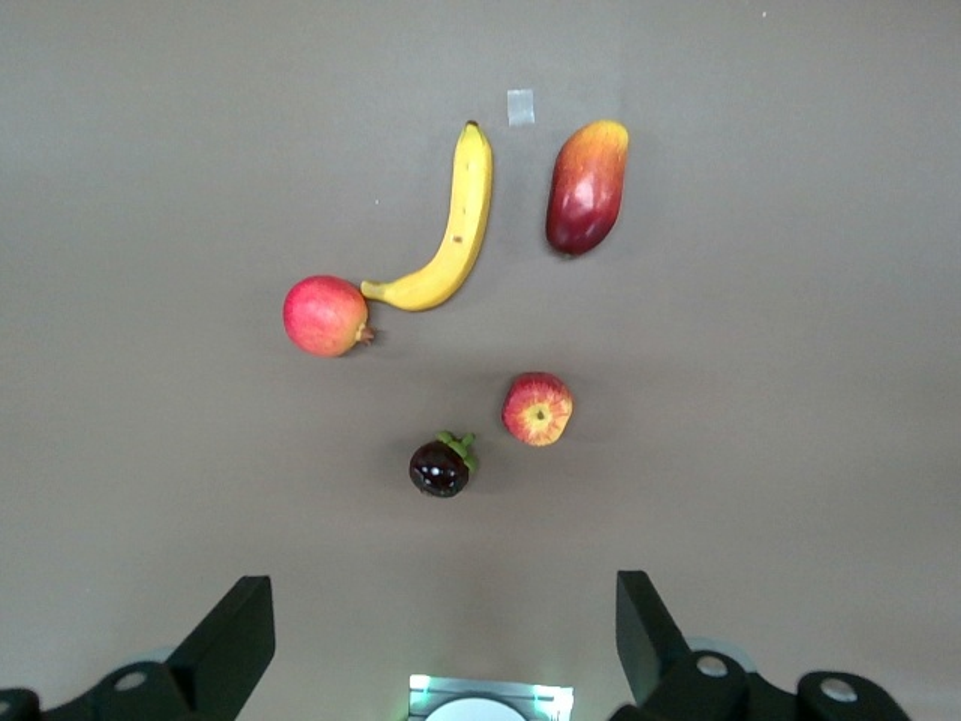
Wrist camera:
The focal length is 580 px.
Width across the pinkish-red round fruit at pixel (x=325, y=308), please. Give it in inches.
The pinkish-red round fruit at pixel (x=325, y=308): about 3 inches.
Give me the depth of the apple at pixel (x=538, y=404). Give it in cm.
About 54 centimeters from the camera.
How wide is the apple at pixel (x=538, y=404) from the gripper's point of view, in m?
0.06 meters wide.
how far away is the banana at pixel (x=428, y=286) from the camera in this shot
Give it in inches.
It's 22 inches away.
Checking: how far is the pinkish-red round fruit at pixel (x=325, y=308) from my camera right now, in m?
About 0.53 meters from the camera.
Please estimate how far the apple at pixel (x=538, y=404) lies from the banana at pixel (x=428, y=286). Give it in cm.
Looks like 15 centimeters.
